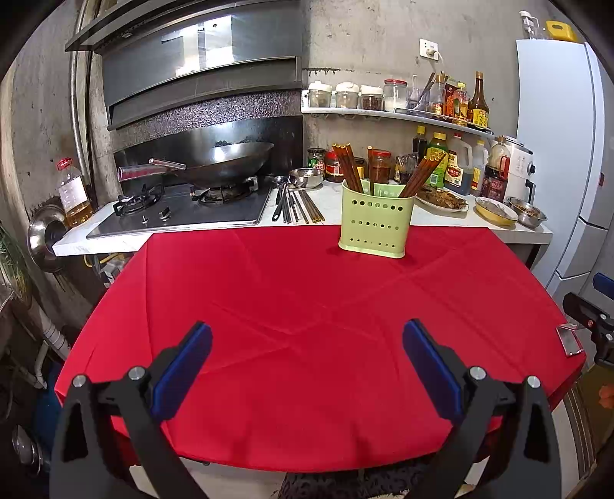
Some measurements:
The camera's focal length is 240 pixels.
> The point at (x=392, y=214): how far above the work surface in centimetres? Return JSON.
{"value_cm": 9}
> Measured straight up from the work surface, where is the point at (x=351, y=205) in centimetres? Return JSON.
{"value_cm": 10}
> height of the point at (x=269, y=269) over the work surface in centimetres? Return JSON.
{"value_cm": 0}
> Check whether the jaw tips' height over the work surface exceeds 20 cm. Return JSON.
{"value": false}
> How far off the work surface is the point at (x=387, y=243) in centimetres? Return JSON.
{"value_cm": 3}
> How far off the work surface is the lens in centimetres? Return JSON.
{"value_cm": 27}
